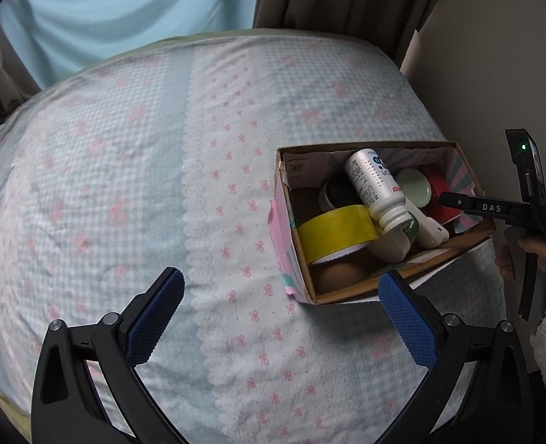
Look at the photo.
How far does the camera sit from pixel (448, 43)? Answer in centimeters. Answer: 40.1
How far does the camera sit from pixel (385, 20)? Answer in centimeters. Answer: 50.5
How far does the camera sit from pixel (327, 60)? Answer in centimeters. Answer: 47.8
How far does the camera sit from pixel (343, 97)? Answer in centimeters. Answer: 42.5
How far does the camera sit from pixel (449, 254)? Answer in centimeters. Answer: 22.4
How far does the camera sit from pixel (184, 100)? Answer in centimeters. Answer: 40.0
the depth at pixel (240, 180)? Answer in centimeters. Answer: 34.9
